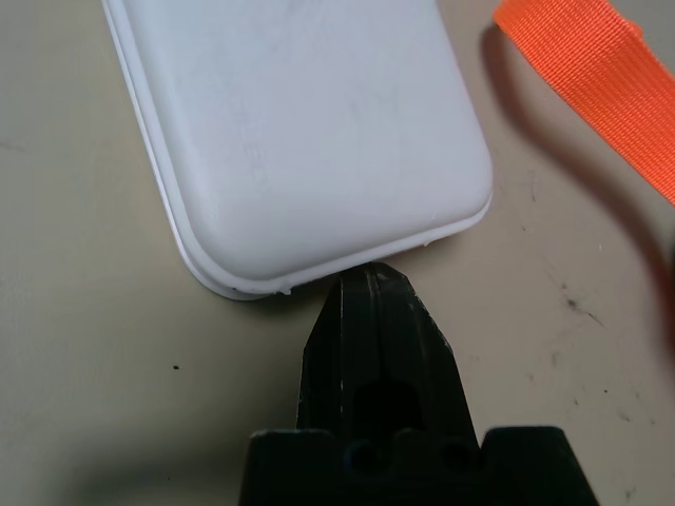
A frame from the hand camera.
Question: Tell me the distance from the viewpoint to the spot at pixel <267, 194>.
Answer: It's roughly 9.1 cm from the lens.

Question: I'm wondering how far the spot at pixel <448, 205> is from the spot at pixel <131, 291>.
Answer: About 8.3 cm.

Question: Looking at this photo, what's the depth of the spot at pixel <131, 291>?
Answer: It's about 10.5 cm away.

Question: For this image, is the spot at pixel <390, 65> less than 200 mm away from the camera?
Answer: Yes

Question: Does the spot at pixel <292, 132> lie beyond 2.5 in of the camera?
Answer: Yes

